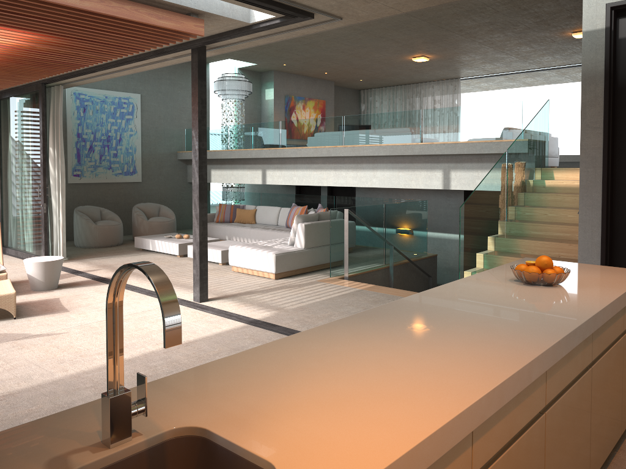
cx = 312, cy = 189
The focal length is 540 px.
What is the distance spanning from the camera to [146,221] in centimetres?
1128

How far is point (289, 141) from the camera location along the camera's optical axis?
11142 mm

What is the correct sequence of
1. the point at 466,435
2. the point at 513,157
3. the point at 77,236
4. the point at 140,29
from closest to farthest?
the point at 466,435, the point at 140,29, the point at 513,157, the point at 77,236

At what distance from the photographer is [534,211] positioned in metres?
7.03

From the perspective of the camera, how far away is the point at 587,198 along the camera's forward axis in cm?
484

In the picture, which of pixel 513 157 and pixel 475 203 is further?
pixel 513 157

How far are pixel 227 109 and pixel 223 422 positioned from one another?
13.4 metres

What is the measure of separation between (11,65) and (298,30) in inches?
139

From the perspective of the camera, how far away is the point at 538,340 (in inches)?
80.1

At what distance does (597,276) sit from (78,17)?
4258 mm

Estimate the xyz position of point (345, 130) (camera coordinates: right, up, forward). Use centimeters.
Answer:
(61, 110, 1016)

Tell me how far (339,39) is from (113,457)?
1101 centimetres

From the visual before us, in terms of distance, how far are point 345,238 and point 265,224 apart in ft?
12.4

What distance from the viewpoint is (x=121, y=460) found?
1248 mm

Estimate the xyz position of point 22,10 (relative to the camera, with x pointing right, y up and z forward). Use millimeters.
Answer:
(-2251, 1384, 4184)

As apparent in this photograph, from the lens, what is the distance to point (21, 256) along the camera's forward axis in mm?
9340

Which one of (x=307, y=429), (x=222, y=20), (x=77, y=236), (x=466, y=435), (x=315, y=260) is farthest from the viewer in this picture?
(x=77, y=236)

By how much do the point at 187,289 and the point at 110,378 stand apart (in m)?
5.80

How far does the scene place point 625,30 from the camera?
4721 millimetres

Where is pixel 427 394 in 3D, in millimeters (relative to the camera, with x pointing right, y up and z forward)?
(329, -589, 1551)

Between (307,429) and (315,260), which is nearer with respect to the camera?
(307,429)

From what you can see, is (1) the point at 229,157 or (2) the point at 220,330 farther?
(1) the point at 229,157

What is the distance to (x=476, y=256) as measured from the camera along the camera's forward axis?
634 cm
